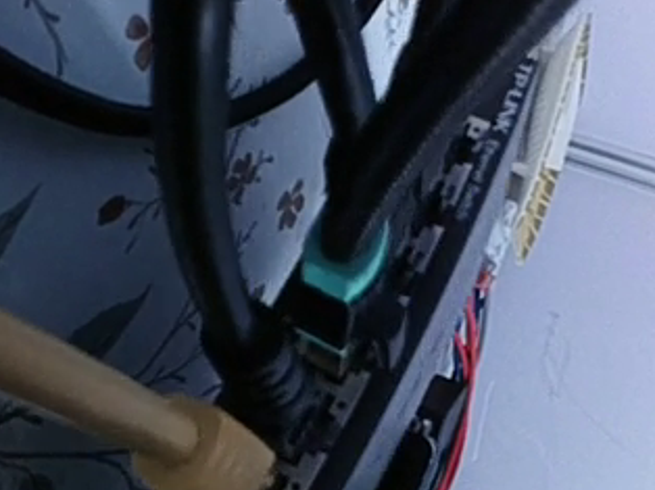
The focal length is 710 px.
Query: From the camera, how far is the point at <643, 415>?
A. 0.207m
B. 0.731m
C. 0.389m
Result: B
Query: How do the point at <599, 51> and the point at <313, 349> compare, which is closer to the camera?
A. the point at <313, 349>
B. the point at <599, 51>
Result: A
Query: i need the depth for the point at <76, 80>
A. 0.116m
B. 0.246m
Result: A
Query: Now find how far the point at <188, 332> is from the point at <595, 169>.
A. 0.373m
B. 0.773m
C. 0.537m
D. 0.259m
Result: B
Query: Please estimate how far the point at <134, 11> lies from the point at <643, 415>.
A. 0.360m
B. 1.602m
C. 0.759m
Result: C
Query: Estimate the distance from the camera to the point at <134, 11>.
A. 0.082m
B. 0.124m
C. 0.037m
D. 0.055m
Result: B
